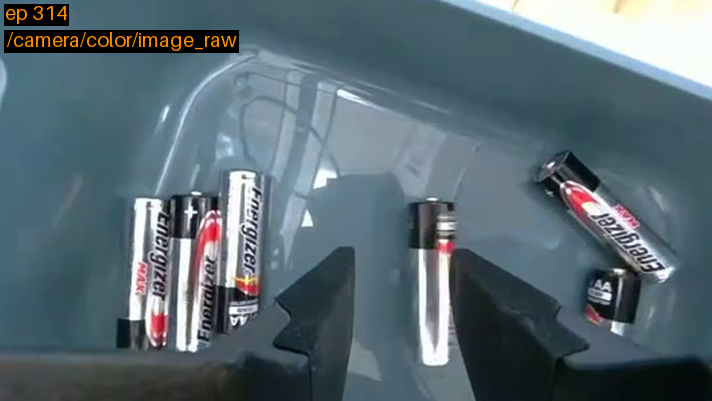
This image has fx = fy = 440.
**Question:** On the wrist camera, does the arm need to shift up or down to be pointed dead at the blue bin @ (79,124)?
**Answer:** up

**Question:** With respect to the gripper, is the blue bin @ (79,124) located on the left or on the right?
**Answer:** left

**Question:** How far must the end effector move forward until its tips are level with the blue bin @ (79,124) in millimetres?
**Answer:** 13

